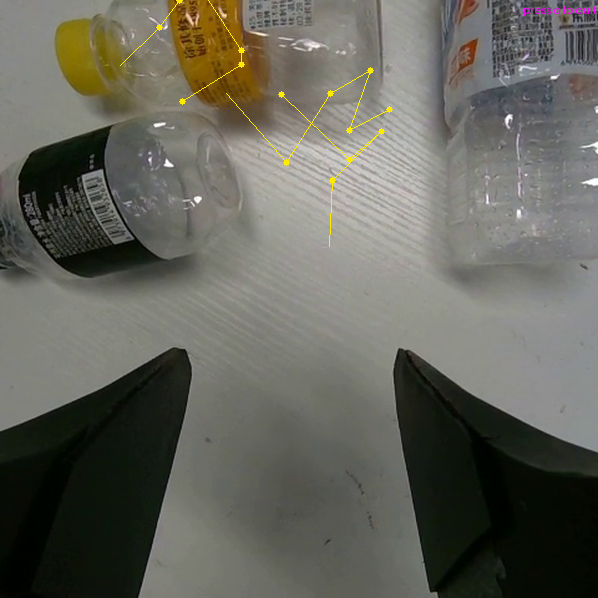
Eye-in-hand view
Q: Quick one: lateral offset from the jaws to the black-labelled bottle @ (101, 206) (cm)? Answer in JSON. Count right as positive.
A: {"right_cm": -7.6}
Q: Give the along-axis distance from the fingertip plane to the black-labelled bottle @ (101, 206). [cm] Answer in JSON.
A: {"answer_cm": 6.8}
